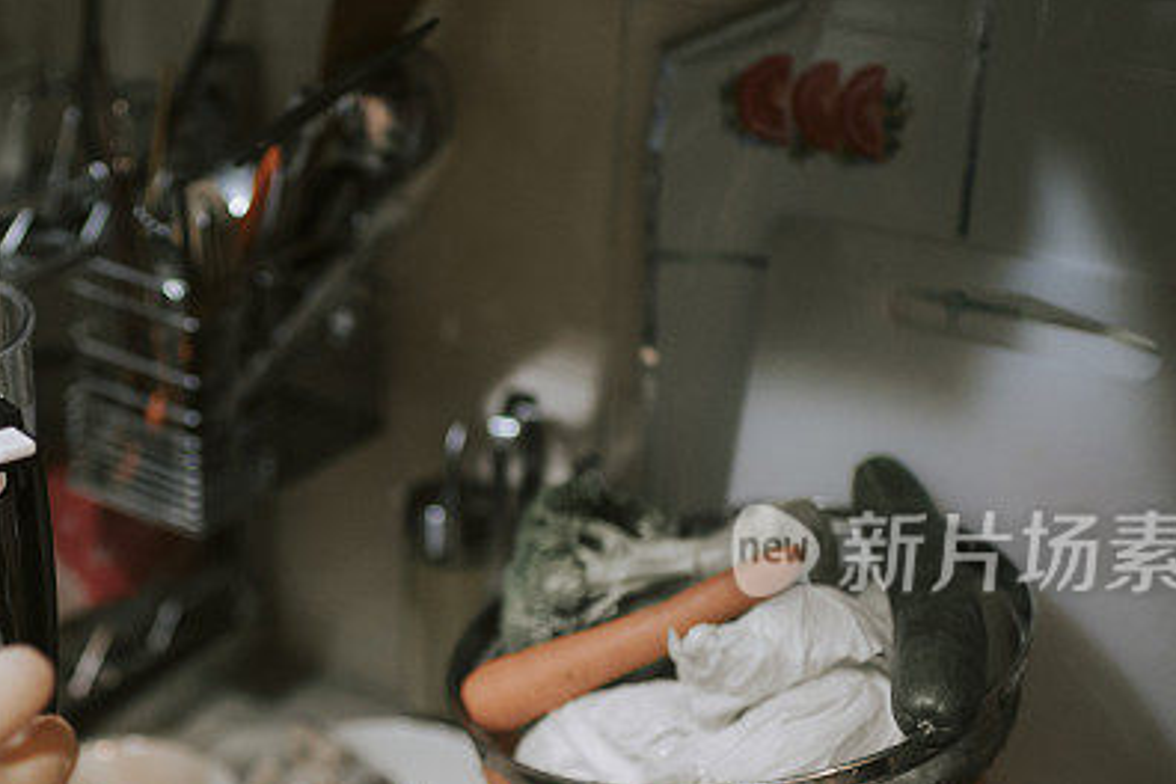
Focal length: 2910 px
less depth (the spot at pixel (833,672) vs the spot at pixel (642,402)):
the spot at pixel (833,672)
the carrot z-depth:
1.37 m
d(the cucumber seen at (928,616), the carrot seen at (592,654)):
0.15 m
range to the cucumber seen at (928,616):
1.34 m
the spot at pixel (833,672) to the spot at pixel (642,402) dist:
0.31 m
